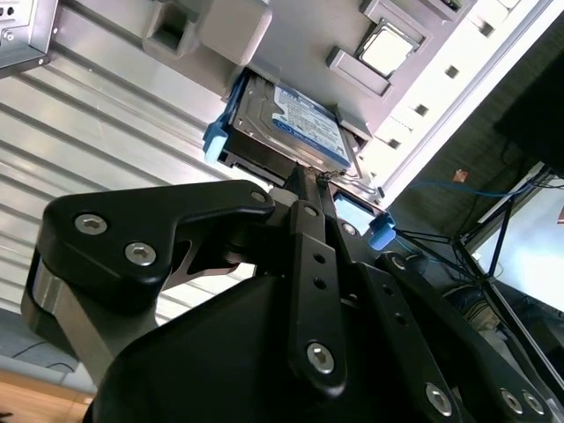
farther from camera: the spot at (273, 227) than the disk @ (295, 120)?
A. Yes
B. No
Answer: B
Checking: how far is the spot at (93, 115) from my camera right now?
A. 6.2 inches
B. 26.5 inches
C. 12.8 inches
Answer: C
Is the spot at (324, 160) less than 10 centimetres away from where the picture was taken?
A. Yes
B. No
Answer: B
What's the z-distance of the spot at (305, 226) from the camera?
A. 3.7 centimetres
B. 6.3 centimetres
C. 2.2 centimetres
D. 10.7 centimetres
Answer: D
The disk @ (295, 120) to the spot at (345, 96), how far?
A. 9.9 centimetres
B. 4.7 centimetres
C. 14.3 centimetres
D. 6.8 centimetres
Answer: A
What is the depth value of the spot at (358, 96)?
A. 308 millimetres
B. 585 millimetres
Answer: A
